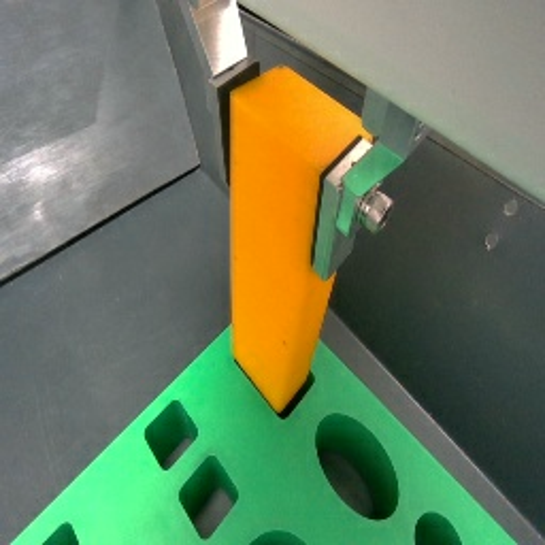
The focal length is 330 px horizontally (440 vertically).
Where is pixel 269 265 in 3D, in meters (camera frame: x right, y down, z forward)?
(0.001, -0.003, 0.158)

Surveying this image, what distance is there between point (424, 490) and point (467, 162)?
0.158m

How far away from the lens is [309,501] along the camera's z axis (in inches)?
7.60

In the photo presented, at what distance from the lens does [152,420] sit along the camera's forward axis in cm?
21.7

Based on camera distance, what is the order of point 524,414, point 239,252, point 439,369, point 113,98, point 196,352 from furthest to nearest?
point 113,98
point 196,352
point 439,369
point 524,414
point 239,252

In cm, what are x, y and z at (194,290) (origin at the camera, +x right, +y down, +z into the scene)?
(-7.2, 1.4, 33.7)

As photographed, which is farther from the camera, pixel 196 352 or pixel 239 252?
pixel 196 352

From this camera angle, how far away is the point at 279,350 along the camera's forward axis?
7.34 inches

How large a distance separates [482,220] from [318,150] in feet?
0.531

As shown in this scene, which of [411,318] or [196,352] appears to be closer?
[411,318]

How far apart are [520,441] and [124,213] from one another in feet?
1.341

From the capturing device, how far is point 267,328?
187mm

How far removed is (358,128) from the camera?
0.121 m

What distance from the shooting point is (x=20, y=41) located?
14.00 inches

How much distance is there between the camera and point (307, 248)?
133mm

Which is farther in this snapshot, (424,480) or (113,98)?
(113,98)

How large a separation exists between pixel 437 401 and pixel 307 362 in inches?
4.95

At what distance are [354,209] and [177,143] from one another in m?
0.368

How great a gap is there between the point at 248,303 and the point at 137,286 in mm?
192

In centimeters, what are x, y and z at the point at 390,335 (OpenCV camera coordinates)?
(10.6, 4.0, 28.4)

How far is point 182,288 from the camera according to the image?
1.107ft

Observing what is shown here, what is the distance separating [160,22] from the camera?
0.426 meters

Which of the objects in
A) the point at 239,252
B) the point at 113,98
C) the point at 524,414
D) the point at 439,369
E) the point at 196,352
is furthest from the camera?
the point at 113,98
